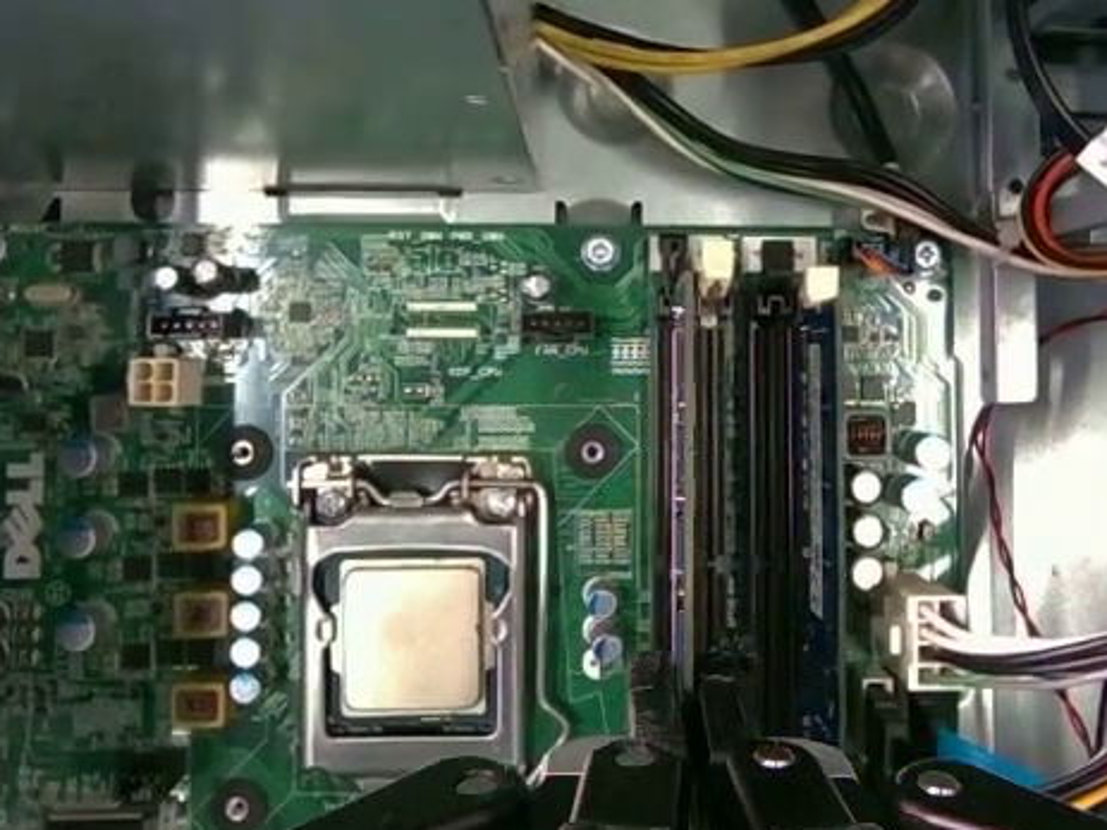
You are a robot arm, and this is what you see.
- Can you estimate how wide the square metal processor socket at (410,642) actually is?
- About 1.2 inches.
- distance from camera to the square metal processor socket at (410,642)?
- About 7.8 inches.
